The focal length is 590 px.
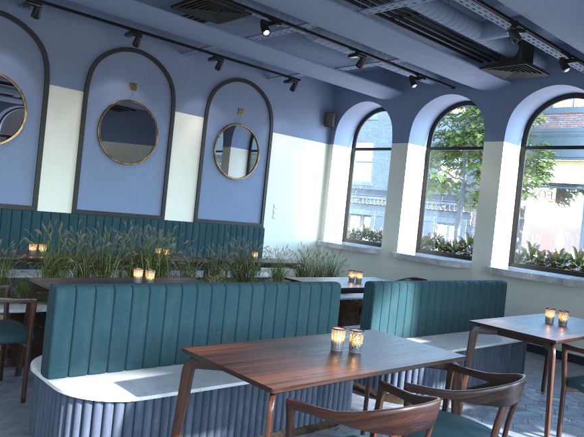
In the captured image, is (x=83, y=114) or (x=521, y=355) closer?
(x=521, y=355)

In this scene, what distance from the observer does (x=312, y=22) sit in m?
6.01

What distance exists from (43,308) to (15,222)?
2510 mm

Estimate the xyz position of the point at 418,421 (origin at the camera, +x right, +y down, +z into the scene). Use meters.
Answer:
(0.49, 0.78, 2.27)

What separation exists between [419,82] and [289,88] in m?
2.10

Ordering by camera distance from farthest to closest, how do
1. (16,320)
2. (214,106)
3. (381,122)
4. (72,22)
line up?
(381,122), (214,106), (72,22), (16,320)

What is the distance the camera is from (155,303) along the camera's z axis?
356 cm

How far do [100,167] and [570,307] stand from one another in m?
6.09

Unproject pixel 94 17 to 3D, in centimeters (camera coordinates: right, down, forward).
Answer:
(-229, -234, 693)

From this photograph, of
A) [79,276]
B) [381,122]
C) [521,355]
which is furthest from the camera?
[381,122]

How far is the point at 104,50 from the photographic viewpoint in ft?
24.9

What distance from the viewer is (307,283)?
4.42 meters

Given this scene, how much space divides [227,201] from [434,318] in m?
4.40

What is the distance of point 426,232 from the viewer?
9.33m

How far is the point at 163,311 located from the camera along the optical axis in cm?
360

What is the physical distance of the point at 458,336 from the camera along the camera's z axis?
18.3 feet

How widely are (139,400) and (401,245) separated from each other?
6.63 metres

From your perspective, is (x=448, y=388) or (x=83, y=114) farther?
(x=83, y=114)

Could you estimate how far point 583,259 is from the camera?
752 centimetres

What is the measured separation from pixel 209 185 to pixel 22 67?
2.94 meters

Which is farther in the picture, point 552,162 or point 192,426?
point 552,162

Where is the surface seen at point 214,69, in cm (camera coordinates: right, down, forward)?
(-113, -218, 871)

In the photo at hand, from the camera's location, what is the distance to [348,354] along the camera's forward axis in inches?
123
